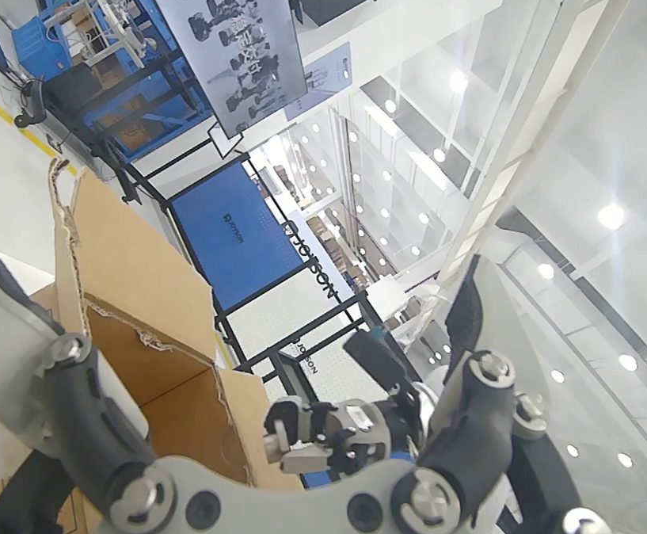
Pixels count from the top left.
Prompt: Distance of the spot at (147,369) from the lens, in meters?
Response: About 0.46 metres.

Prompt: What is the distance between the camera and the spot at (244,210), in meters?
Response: About 4.08 metres.

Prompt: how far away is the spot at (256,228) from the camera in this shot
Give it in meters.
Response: About 3.99 metres.

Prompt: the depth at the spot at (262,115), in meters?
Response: About 3.20 metres.

